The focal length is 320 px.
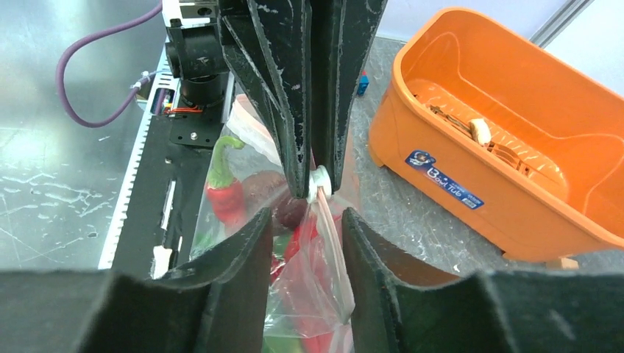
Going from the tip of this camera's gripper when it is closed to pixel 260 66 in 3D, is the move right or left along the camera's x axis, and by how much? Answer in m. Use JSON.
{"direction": "left", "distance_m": 0.018}

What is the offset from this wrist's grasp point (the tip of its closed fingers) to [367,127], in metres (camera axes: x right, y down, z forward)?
(0.104, -0.106, 0.419)

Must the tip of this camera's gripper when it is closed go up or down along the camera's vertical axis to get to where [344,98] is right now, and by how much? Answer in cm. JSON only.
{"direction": "up", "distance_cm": 4.5}

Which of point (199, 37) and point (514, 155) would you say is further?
point (514, 155)

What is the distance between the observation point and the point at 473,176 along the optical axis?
40.4 centimetres

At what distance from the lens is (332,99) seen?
0.375ft

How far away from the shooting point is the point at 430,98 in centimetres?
60.6

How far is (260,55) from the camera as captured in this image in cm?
12.4

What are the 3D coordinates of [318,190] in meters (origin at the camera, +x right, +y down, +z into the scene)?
(0.004, 0.005, 0.133)

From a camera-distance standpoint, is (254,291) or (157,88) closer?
(254,291)

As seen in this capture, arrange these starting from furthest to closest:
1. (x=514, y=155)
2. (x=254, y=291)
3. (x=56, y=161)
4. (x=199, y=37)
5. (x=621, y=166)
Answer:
1. (x=514, y=155)
2. (x=621, y=166)
3. (x=56, y=161)
4. (x=199, y=37)
5. (x=254, y=291)

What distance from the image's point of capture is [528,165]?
574 millimetres

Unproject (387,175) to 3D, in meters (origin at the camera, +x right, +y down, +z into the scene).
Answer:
(0.128, -0.004, 0.528)

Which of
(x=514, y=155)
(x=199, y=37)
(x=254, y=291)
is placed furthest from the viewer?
(x=514, y=155)

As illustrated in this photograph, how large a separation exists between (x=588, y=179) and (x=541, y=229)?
0.733 ft

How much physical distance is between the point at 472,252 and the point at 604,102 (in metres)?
0.309

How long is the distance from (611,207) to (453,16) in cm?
36.7

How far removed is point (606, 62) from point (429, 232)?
554 mm

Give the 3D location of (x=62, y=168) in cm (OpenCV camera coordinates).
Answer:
(-33.2, -1.2, 42.1)

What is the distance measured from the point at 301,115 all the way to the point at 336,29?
0.030m

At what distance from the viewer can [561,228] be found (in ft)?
1.229

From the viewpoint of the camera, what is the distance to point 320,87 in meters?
0.115

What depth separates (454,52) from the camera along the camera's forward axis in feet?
1.845

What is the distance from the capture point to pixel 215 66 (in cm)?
41.5

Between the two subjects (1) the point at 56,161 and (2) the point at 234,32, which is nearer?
(2) the point at 234,32

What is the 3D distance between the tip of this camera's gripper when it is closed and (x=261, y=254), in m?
0.038
